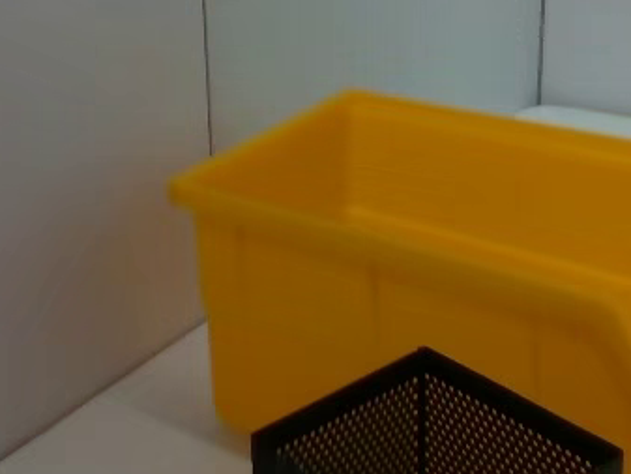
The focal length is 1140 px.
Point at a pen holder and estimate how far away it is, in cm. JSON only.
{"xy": [431, 450], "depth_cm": 36.1}
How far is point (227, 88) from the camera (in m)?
0.582
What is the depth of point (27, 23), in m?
0.467
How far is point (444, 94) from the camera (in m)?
0.777
